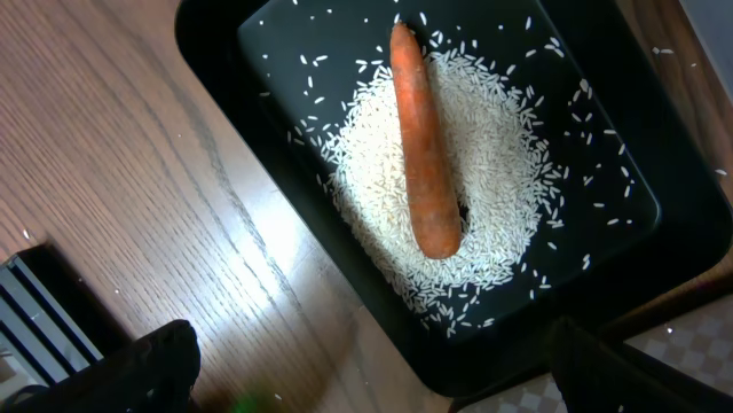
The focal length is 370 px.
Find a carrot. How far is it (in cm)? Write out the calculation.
Position in the image: (431, 195)
Endpoints: (408, 28), (441, 258)
Span in pixels = √((441 − 408)² + (258 − 28)²) = 232 px
Real span ≈ 12.9 cm
Distance from the camera = focal length × real span / span in pixels = 370 × 12.9 / 232 = 20.6 cm
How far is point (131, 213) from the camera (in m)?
0.26
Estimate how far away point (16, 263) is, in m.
0.26
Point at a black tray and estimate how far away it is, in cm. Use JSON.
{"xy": [665, 248], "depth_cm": 21.8}
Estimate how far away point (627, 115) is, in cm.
20.6
